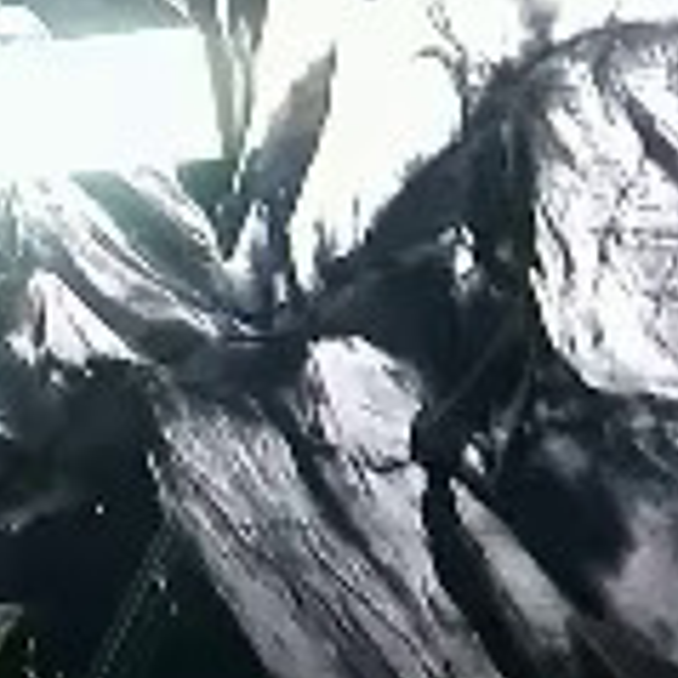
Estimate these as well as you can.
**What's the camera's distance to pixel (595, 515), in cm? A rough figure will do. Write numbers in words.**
thirty-two centimetres

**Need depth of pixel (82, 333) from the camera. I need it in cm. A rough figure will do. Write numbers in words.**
thirty-two centimetres

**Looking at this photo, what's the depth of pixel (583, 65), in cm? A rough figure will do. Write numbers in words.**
twenty-eight centimetres

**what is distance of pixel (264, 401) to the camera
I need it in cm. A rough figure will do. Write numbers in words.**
thirty-two centimetres

